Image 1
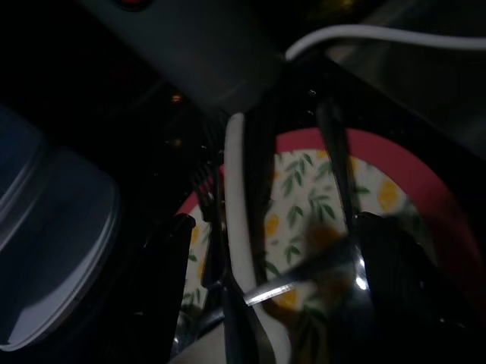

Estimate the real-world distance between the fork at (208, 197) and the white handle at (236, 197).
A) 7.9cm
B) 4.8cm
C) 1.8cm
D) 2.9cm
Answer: B
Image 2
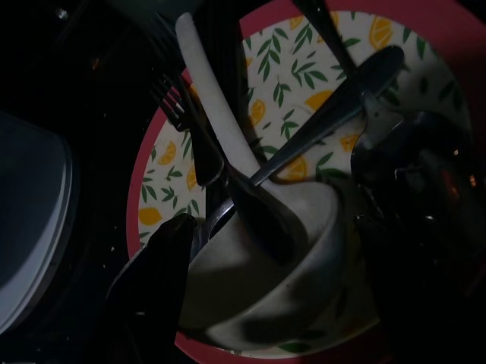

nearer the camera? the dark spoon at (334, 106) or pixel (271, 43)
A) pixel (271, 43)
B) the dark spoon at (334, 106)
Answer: B
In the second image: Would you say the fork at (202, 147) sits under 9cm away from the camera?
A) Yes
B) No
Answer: B
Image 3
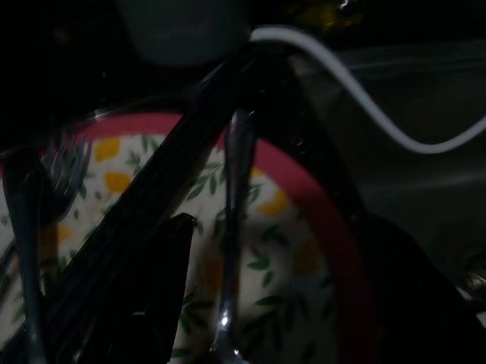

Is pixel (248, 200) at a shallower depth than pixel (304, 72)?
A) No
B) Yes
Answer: B
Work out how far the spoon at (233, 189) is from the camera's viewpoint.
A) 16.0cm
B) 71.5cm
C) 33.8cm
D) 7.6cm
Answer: A
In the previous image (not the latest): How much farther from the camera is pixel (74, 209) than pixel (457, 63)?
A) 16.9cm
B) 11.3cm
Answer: A
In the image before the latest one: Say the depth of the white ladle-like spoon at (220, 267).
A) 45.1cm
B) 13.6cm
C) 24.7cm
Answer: B
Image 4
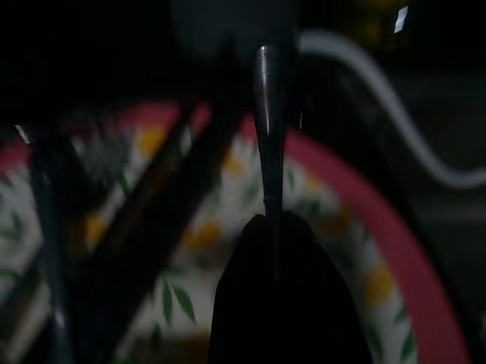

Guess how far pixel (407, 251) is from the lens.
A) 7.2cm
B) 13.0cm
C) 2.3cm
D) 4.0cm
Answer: B
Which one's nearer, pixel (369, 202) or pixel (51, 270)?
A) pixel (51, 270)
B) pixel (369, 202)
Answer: A
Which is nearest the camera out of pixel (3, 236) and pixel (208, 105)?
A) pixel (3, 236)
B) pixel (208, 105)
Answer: A
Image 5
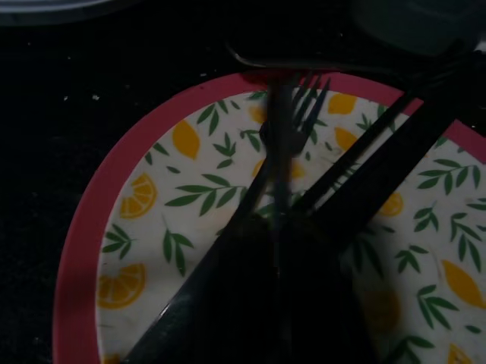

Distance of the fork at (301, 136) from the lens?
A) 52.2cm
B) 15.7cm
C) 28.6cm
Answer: B
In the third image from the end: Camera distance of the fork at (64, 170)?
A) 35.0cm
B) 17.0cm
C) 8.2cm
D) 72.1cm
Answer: B
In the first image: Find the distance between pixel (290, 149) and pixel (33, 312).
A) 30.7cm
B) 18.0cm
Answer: A
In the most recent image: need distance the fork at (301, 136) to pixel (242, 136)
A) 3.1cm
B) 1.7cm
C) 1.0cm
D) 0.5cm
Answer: A
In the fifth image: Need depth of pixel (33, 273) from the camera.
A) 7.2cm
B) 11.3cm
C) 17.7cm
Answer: B
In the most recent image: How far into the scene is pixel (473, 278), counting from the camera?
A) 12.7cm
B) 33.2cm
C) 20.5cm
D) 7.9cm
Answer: A
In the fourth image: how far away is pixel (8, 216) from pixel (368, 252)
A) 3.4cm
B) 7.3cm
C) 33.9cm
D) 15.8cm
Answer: D
